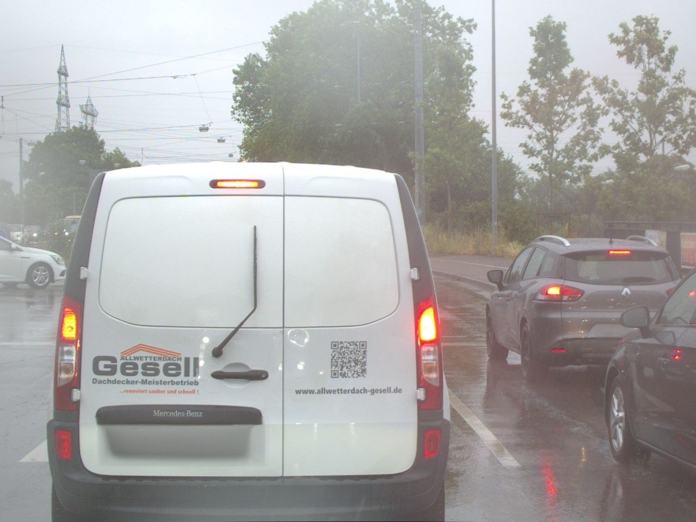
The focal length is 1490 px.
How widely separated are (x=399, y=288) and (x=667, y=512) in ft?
9.37

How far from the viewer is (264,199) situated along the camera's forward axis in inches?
244

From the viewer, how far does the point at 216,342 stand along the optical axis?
20.2 feet

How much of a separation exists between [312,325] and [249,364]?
308 millimetres

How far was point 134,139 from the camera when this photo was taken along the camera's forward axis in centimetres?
622

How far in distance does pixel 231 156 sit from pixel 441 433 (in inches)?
56.8

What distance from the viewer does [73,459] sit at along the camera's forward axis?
6.12 metres

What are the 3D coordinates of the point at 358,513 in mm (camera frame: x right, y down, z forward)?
(41, 1034, 6148)

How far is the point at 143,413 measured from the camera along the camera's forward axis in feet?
20.2

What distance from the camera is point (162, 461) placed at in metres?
6.16

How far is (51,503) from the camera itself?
607 cm

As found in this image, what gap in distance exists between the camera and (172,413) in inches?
243

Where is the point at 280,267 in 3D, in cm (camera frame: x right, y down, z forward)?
(-28, 3, 619)

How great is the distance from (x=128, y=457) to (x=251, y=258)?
0.95 m

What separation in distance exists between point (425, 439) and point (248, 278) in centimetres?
99

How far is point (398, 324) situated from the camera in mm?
6220

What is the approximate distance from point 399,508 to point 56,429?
4.77ft

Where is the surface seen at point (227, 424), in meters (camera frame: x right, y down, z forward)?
(-0.50, 0.67, 6.15)
